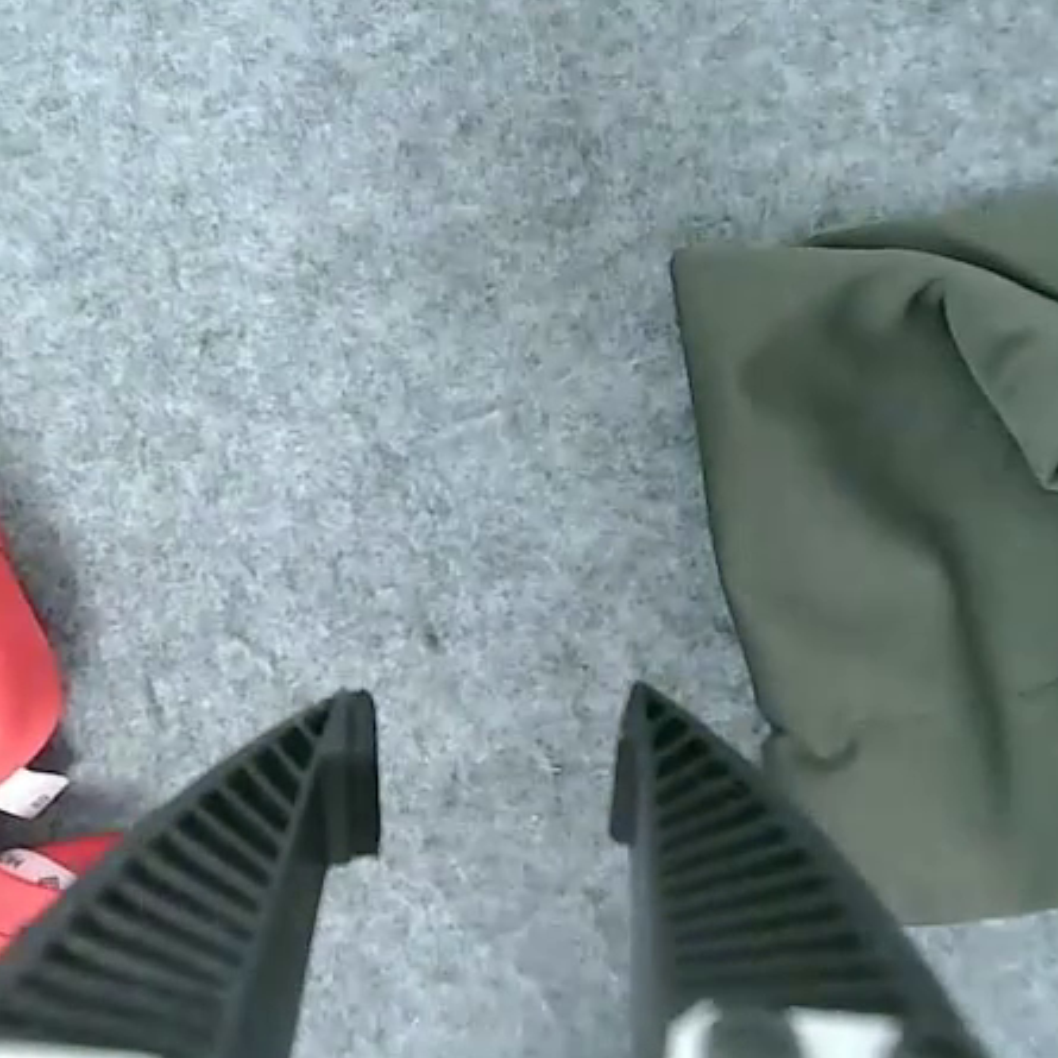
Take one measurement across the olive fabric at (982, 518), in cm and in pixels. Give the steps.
Actual span ≈ 16.8 cm
Endpoints: (939, 219), (1040, 906)
Span in the image = √((1040 - 939)² + (906 - 219)²) = 694 px
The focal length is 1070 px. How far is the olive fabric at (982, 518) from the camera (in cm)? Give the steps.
Depth = focal length × actual span / span in the image = 1070 × 16.8 / 694 = 25.9 cm
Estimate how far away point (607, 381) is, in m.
0.259
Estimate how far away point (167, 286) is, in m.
0.261
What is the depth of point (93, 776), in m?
0.267
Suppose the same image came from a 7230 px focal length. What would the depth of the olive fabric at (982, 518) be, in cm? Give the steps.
Depth = focal length × actual span / span in the image = 7230 × 16.8 / 694 = 175.0 cm
